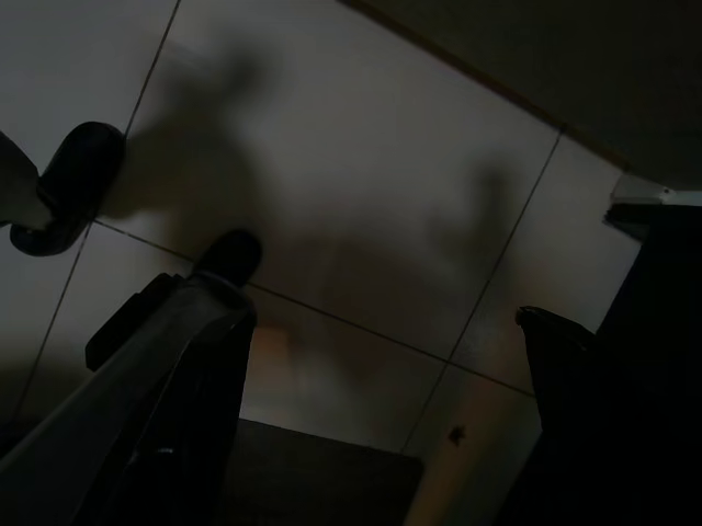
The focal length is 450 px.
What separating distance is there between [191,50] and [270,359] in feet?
1.448

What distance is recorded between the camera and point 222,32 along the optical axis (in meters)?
0.568

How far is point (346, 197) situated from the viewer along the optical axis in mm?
641

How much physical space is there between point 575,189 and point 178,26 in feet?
2.034

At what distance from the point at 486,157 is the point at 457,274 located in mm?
183

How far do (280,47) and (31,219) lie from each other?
359 millimetres

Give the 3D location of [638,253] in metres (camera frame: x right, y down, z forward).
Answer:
(0.473, 0.001, 0.724)

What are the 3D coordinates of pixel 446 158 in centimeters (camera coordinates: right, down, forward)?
(14.1, -14.0, 65.3)

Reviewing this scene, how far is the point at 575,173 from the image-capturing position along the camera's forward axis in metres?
0.696

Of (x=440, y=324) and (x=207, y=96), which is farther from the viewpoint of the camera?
(x=440, y=324)

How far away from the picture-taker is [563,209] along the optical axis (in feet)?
2.309

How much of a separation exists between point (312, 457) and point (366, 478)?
104mm

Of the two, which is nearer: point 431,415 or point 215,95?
point 215,95

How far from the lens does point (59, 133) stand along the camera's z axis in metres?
0.560

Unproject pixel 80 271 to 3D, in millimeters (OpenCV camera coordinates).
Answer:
(-370, 25, 604)

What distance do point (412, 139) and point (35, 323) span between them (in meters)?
0.586

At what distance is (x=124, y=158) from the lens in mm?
578

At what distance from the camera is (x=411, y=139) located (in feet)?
2.093

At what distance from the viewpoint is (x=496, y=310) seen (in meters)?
0.718

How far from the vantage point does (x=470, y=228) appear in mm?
683
